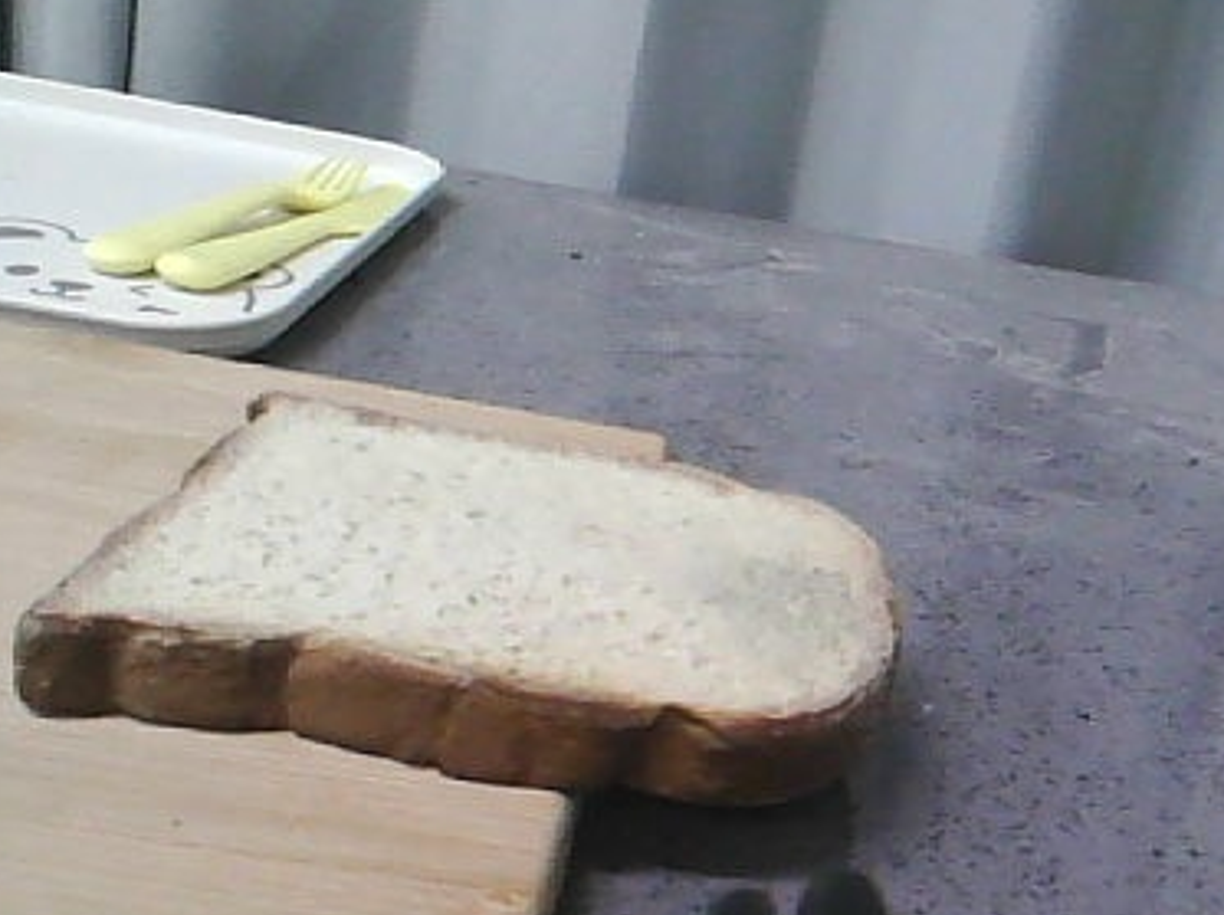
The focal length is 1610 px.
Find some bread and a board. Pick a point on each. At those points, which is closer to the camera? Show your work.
Bread: pixel (484, 601), depth ≈ 28.0 cm
Board: pixel (31, 896), depth ≈ 21.6 cm
Depths: 21.6 < 28.0
Closer to the camera: board
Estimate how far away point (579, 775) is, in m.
0.258
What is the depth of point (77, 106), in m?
0.656
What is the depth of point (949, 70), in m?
0.717
